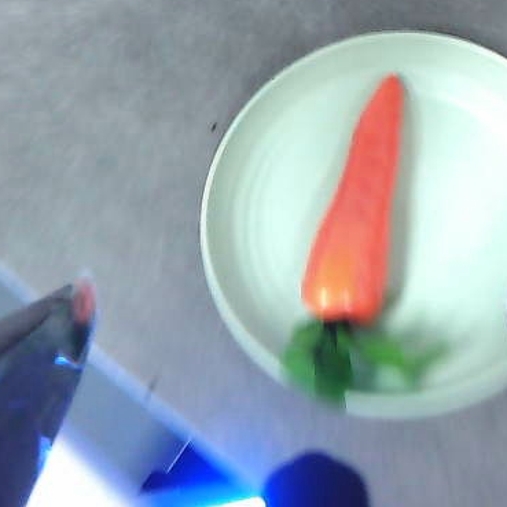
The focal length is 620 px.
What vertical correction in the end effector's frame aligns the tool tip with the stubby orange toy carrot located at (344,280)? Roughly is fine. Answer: Down 8 cm.
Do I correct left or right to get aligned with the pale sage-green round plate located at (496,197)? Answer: Right.
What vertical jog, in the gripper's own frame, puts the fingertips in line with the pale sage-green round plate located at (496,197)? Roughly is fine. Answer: Down 5 cm.
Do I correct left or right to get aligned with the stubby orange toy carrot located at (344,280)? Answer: Right.
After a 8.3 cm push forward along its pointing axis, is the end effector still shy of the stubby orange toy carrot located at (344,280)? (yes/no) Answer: Yes.
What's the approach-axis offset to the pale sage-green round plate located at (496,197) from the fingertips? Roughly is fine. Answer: 18 cm.
